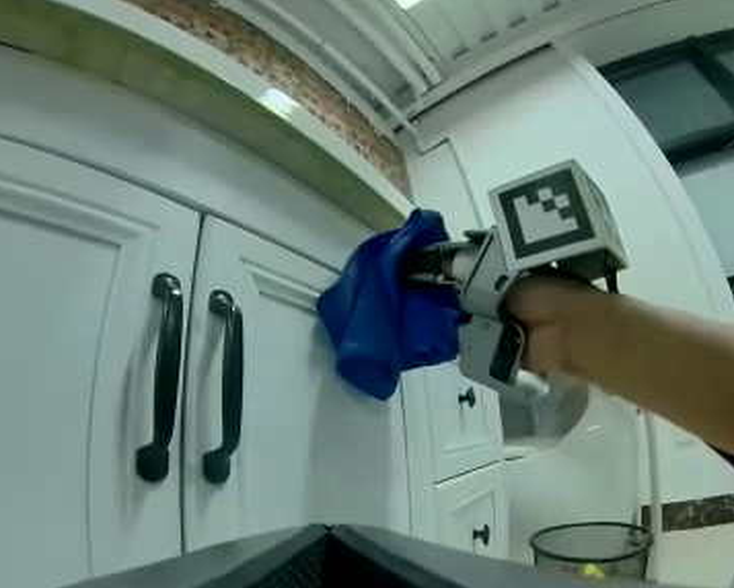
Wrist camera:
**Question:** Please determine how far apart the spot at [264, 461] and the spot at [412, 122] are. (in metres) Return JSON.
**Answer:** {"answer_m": 2.526}

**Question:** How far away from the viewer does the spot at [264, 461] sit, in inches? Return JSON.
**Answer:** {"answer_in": 6.8}

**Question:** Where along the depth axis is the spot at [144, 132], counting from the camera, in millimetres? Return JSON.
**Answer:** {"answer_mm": 191}

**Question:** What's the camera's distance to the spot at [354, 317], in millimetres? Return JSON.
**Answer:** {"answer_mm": 251}

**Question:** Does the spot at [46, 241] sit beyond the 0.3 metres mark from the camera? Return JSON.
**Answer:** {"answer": false}

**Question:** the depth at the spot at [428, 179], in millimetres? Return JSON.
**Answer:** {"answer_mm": 2029}

